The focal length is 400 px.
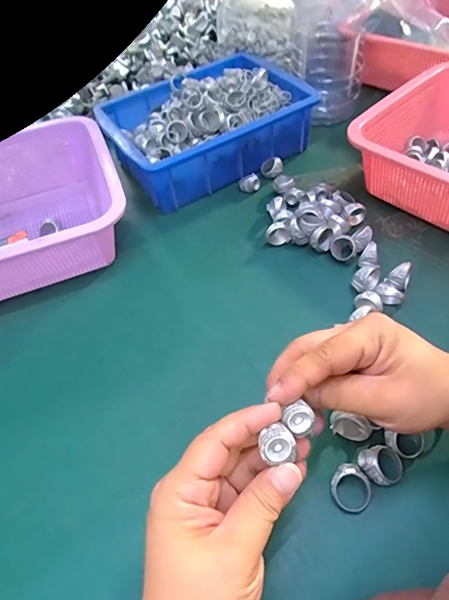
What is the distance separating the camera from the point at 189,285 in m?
0.41

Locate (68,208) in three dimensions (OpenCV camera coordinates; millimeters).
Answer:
(-195, -114, 504)

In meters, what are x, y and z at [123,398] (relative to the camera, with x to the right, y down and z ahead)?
(-0.087, 0.085, 0.346)

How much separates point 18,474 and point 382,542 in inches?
10.80

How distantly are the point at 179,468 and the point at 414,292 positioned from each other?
0.28m

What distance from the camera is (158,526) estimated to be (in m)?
0.20

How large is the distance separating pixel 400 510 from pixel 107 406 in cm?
23.6

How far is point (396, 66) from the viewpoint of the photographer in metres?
0.54

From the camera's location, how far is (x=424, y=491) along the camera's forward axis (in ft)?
0.93

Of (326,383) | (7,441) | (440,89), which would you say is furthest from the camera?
(440,89)

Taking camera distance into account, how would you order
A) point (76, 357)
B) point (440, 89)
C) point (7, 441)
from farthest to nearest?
point (440, 89), point (76, 357), point (7, 441)

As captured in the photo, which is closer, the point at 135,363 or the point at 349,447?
the point at 349,447

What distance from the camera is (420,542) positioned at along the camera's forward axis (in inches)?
10.31

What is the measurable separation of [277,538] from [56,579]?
152 mm

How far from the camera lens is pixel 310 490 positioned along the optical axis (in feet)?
0.95

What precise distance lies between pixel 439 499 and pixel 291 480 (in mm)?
140

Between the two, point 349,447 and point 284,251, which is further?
point 284,251

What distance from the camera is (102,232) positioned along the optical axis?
393 mm

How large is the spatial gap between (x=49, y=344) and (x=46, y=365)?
0.02 meters

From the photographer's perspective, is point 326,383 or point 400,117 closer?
point 326,383

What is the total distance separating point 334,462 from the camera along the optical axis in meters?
0.30

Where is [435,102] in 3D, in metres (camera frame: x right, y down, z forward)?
(0.256, -0.239, 0.490)

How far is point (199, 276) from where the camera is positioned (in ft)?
1.37
